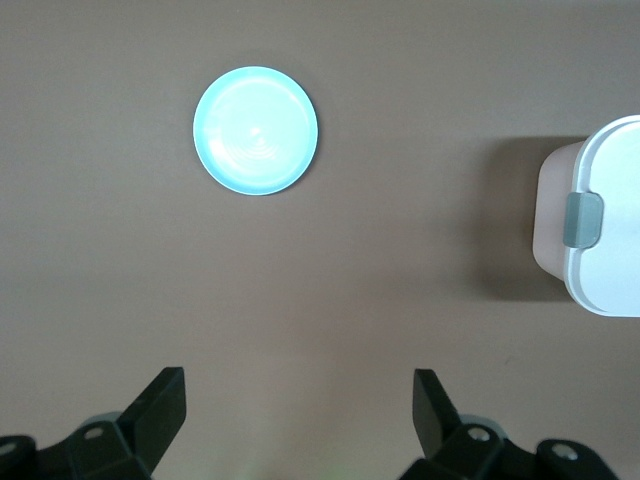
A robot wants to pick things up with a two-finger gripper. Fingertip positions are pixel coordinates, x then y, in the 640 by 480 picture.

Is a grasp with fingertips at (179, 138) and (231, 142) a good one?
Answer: No

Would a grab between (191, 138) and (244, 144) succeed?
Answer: Yes

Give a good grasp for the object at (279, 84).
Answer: [[265, 119], [292, 72]]

